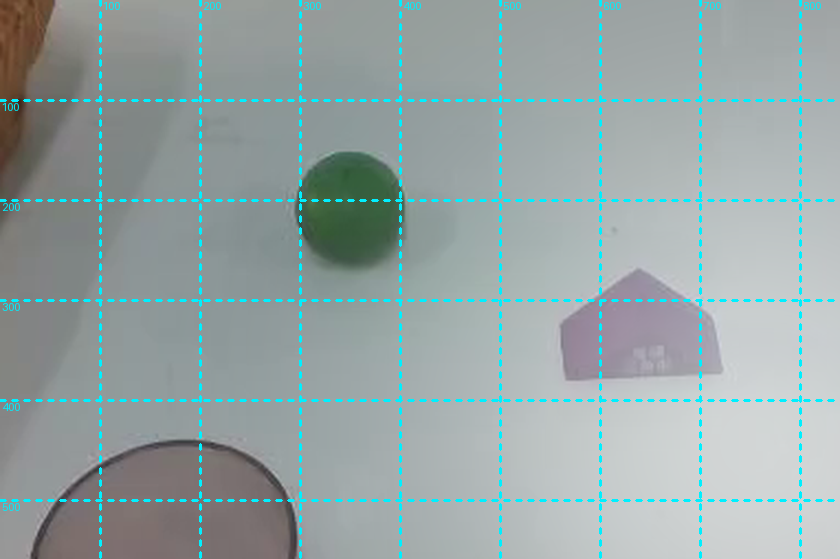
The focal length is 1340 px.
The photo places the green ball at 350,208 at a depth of 52 cm.
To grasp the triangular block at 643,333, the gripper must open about 4 cm.
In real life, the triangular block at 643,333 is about 6 cm long.
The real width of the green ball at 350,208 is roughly 4 cm.
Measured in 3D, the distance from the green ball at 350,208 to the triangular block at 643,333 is 13 cm.
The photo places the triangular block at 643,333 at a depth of 48 cm.
